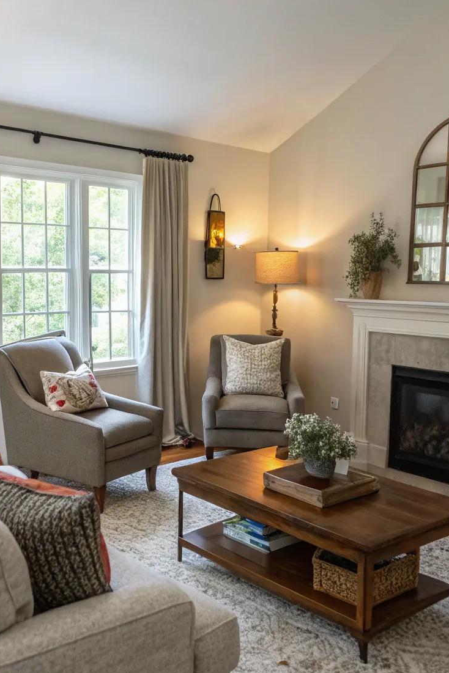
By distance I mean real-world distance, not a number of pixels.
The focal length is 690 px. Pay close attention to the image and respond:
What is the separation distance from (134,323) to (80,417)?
59.4 inches

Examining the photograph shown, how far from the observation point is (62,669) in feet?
4.58

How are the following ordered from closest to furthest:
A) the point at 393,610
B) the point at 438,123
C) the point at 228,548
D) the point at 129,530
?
the point at 393,610 → the point at 228,548 → the point at 129,530 → the point at 438,123

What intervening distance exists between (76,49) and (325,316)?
2.68m

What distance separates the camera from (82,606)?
153 cm

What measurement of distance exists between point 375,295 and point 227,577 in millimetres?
2529

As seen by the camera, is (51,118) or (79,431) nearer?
(79,431)

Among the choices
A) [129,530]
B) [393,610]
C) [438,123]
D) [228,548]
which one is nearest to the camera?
[393,610]

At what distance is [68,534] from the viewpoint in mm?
1501

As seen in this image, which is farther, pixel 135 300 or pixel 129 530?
pixel 135 300

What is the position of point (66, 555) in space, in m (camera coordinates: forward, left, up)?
(1.52, 0.35, -0.49)

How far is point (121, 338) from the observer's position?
17.7ft

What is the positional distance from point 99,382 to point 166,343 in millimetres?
599

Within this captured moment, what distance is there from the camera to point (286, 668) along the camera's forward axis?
2444 millimetres

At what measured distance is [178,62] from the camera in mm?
4513

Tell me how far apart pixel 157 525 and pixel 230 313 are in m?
2.58

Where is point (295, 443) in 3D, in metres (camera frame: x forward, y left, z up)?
(2.94, -0.30, -0.46)

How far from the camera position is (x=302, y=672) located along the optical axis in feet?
7.95

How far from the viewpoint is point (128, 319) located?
5436mm

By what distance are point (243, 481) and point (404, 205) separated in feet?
8.78

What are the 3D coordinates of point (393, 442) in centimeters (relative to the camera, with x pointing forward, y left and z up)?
(482, -117, -74)

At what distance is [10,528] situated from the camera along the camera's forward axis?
5.04 ft

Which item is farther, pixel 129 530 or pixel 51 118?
pixel 51 118
